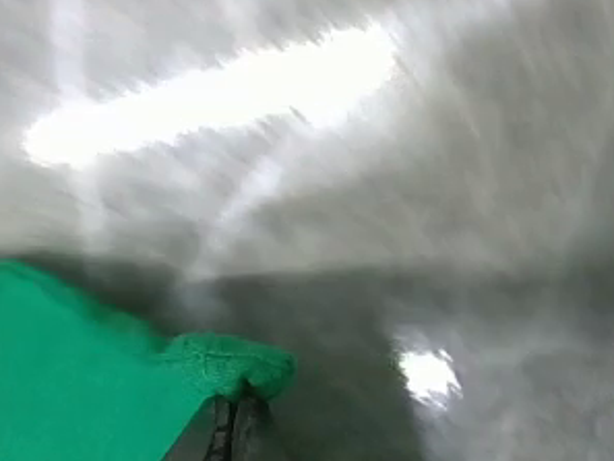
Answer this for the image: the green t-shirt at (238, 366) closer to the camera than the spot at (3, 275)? Yes.
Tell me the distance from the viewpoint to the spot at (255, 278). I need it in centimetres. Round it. 18 cm.
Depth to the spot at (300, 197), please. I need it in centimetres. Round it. 18 cm.
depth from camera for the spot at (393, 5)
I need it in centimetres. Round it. 16 cm.
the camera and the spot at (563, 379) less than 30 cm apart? Yes.
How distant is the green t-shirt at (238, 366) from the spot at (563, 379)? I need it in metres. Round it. 0.07 m.
